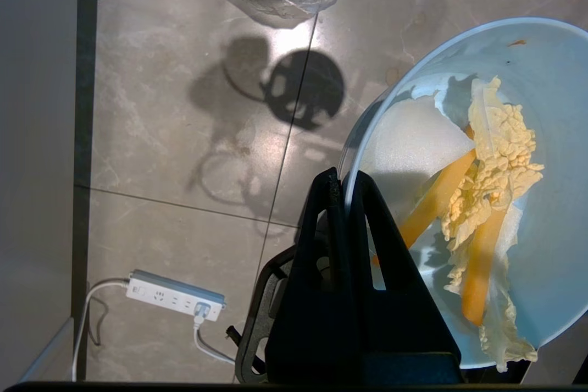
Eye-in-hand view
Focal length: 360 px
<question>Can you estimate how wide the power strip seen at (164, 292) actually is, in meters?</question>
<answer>I'd say 0.066 meters.</answer>
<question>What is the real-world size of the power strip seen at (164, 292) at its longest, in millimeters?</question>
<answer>It's 218 millimeters long.</answer>
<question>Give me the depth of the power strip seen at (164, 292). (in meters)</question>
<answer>0.817 meters or so.</answer>
